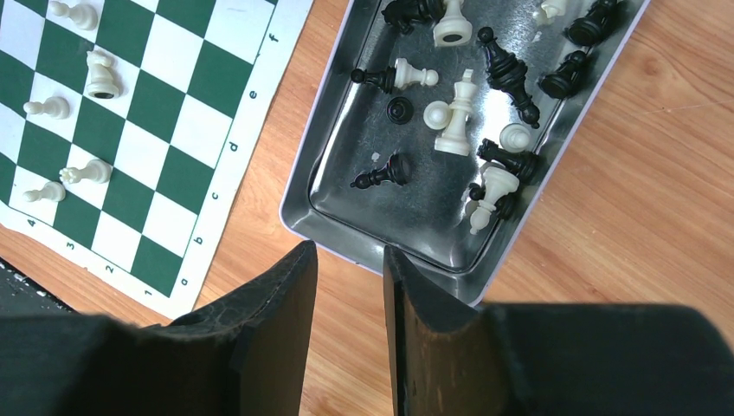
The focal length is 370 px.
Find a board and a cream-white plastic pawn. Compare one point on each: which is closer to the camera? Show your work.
Board: at (200, 52), depth ≈ 23.6 cm
Cream-white plastic pawn: at (500, 181), depth ≈ 20.1 cm
Depths: 20.1 < 23.6
Closer: cream-white plastic pawn
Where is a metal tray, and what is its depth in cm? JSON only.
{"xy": [408, 217], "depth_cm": 23.3}
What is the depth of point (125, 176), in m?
0.27
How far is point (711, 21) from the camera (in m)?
0.18
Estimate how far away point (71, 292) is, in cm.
30.5
